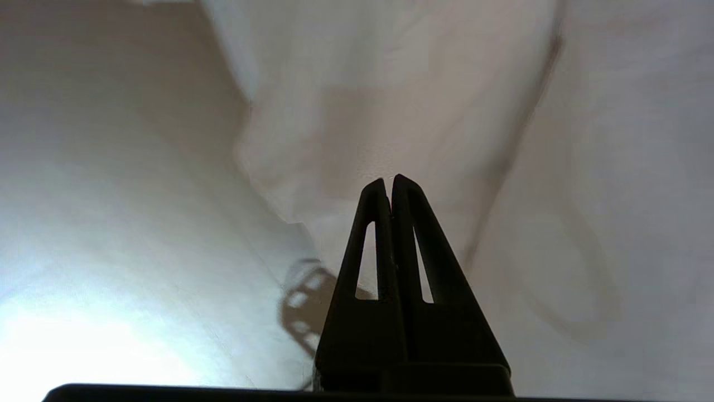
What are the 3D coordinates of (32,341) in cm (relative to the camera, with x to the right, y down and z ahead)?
(-82.1, 34.5, 90.5)

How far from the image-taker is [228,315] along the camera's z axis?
0.89 m

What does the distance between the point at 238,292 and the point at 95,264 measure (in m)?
0.36

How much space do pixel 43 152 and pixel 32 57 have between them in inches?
8.52

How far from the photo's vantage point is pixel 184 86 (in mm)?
826

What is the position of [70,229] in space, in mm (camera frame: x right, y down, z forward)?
(-702, 59, 876)

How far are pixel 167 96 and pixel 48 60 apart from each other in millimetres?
281

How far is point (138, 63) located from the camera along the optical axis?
0.82 metres

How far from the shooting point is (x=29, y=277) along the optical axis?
0.89 meters

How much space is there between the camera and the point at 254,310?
89.3cm

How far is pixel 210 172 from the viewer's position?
2.805ft

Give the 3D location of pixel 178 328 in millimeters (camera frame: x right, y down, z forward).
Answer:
(-446, 307, 896)

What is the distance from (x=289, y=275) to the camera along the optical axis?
34.60 inches

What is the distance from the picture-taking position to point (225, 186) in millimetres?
856

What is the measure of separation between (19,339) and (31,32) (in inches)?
29.31

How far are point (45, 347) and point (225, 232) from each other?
1.820ft

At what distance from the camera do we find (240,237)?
872 mm

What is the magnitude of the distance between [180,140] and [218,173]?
118mm
